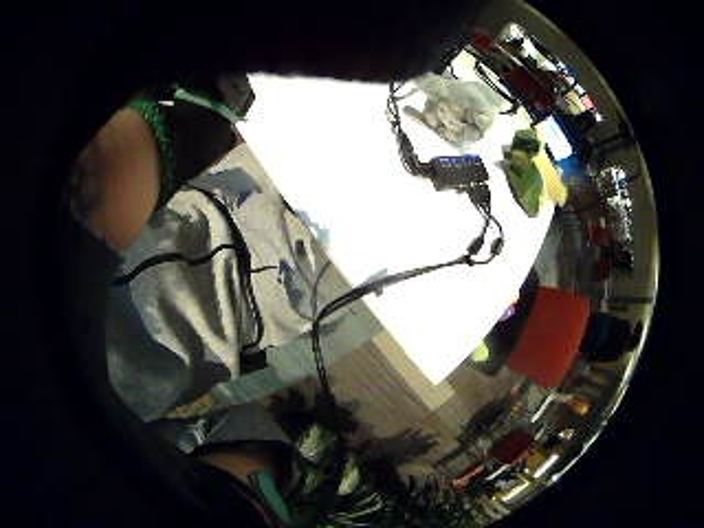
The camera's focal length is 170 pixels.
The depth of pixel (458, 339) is 18.1 centimeters.
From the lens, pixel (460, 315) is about 18.4 centimeters away.
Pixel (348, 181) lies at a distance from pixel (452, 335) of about 22.7 centimeters.
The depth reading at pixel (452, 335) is 18.1 centimeters.
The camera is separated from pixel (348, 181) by 17.5 centimeters.
